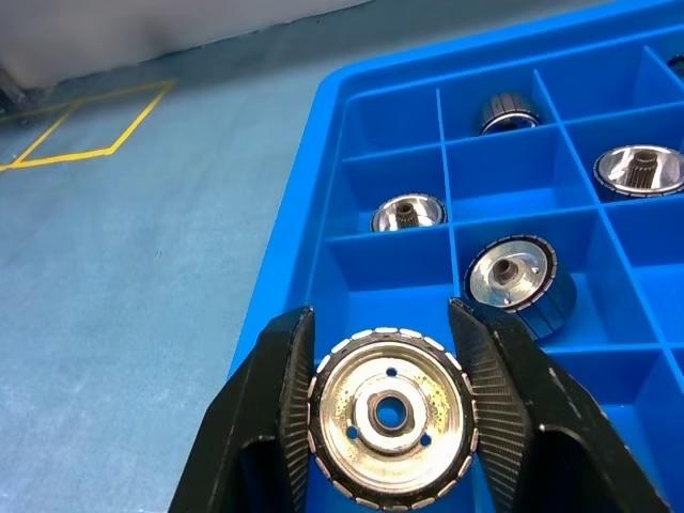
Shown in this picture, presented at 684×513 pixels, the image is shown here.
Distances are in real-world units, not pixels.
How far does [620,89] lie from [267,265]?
199mm

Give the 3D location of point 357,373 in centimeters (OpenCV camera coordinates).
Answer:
(0.4, 2.6, 9.8)

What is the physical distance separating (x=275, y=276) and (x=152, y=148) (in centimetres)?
36.4

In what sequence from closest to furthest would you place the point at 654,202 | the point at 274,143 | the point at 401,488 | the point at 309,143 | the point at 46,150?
the point at 401,488, the point at 654,202, the point at 309,143, the point at 274,143, the point at 46,150

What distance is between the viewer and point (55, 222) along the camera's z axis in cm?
39.6

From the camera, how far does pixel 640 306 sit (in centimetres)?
12.8

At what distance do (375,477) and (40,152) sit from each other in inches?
24.39

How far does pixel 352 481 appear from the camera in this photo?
8.6 cm

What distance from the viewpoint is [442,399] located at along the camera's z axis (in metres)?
0.09

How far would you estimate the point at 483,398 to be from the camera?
0.08 meters

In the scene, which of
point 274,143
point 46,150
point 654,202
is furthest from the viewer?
point 46,150

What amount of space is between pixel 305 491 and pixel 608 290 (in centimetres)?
13.2

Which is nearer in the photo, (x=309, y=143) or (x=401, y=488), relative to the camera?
(x=401, y=488)

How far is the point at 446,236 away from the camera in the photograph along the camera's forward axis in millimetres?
179

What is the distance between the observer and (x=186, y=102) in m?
0.49

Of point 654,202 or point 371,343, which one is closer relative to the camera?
point 371,343

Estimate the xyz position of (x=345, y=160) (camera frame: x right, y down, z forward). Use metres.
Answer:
(0.002, -0.050, 0.213)

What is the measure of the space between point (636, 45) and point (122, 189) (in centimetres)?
40.6

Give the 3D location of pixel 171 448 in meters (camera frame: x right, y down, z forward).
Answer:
(-0.084, 0.093, 0.206)

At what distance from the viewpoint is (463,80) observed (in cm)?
21.9

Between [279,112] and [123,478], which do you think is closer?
[123,478]

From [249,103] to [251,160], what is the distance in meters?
0.11

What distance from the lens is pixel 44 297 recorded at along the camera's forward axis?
0.32 meters
